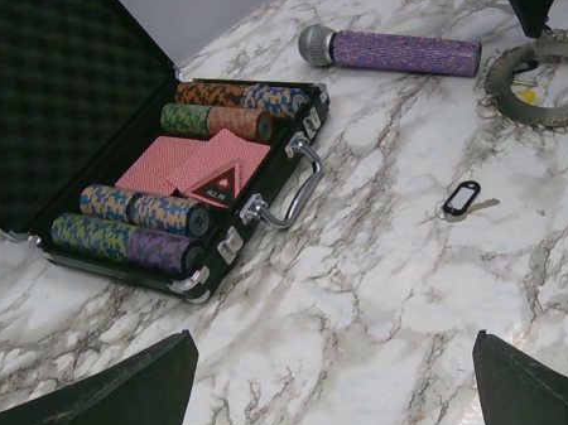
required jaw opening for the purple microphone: 3.9 cm
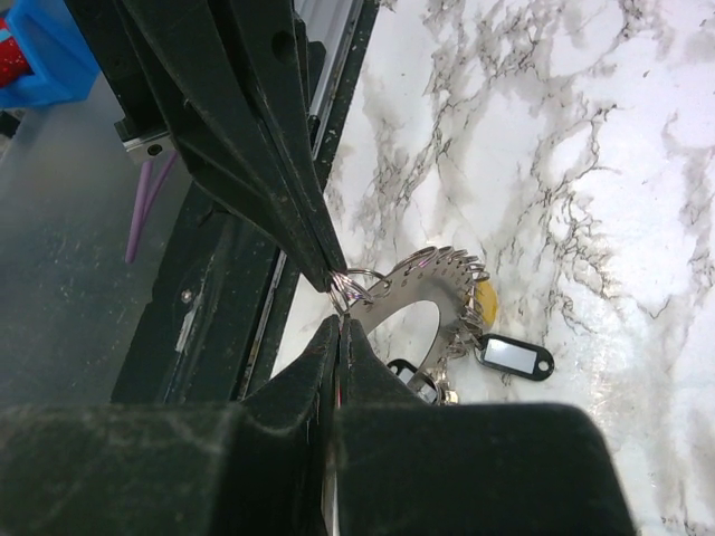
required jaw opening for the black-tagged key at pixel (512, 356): 2.1 cm
